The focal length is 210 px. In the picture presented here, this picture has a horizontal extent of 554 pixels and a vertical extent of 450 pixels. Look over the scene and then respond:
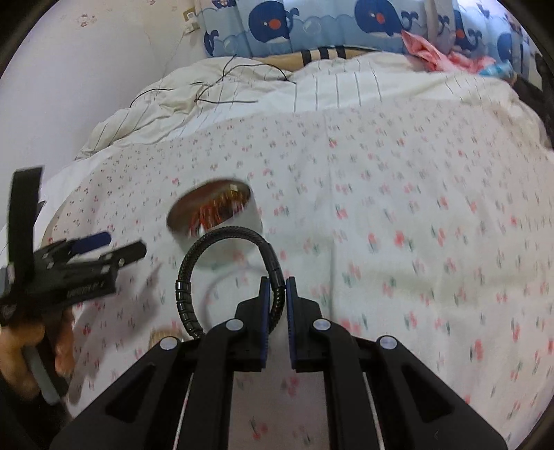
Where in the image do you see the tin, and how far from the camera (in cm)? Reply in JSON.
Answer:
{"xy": [249, 216], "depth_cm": 20.2}

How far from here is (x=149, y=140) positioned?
0.575 meters

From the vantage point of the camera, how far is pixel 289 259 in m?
0.185

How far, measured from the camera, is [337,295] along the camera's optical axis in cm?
14.2

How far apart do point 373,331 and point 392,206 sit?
0.126m

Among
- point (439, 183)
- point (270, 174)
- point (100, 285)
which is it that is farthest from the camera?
point (270, 174)

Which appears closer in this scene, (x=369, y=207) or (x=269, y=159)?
(x=369, y=207)

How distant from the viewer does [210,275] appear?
0.657 feet

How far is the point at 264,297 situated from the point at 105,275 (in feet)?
0.385

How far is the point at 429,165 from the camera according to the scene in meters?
0.215

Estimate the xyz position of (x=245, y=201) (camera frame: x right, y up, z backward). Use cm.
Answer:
(-3.6, 3.4, -23.1)

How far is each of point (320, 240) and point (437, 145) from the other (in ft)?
0.841

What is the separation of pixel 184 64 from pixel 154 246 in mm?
1027

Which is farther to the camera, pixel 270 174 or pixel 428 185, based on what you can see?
pixel 270 174

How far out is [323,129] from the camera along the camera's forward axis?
321 mm

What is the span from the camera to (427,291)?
0.454 feet

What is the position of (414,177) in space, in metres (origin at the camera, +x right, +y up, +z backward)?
(0.162, 0.065, -0.209)

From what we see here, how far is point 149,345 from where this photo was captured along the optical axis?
0.160m

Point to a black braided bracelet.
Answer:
[225, 231]
